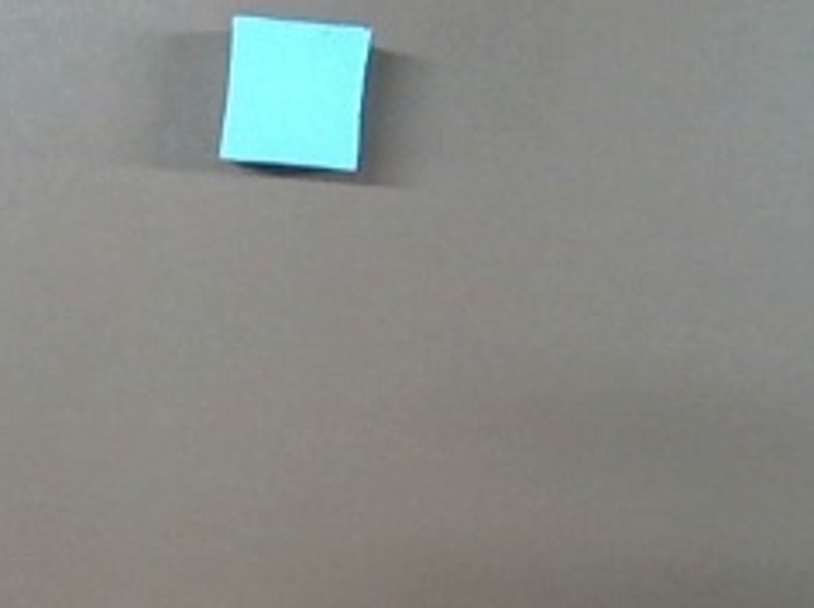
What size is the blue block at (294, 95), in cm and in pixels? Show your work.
Real span ≈ 5.9 cm
Endpoints: (288, 166), (302, 23)
Span in the image = sqrt((302 - 288)^2 + (166 - 23)^2) = 144 px
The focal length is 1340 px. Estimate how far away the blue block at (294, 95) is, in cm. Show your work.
Depth = focal length * real span / span in the image = 1340 * 5.9 / 144 = 54.9 cm
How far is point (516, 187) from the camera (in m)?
0.62
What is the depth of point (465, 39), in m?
0.61
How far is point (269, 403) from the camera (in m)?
0.64
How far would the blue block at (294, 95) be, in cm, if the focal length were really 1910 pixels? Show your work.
Depth = focal length * real span / span in the image = 1910 * 5.9 / 144 = 78.3 cm
